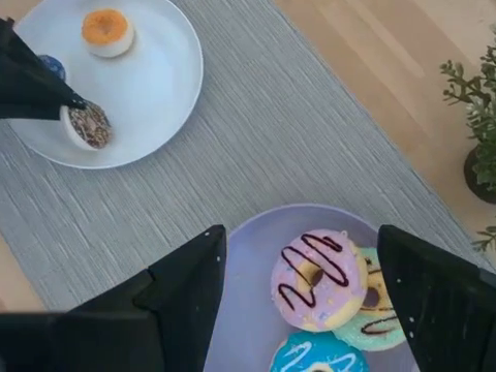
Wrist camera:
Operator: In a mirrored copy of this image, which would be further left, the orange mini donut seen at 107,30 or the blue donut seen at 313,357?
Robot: the blue donut
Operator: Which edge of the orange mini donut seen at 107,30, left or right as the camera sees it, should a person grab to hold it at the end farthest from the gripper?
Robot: left
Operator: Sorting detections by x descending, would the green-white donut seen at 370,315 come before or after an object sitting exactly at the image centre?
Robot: before
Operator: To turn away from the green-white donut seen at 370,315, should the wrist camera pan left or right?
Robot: left
